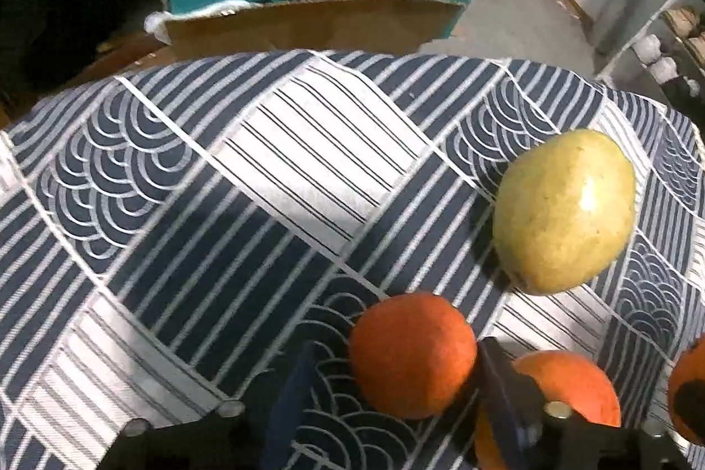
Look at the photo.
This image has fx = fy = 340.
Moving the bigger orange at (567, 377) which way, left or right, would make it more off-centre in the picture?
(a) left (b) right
b
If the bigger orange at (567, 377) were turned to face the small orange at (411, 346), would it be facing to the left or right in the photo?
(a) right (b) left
b
